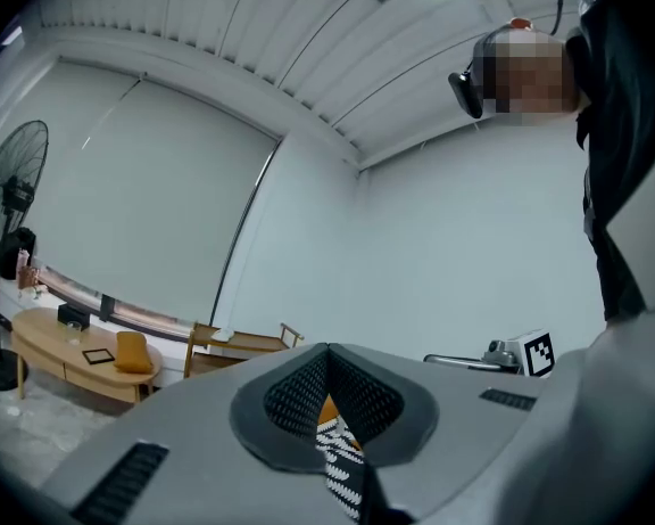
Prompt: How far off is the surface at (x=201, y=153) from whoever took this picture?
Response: 3.7 ft

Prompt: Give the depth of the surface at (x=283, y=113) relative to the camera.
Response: 4.3 ft

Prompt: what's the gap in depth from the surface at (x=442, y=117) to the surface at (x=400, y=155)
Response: 1.6 ft

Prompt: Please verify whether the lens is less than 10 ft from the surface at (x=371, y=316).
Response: yes

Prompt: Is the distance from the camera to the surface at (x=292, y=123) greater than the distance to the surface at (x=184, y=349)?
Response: yes

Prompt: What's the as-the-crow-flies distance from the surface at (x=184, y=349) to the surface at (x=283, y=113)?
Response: 7.4 ft

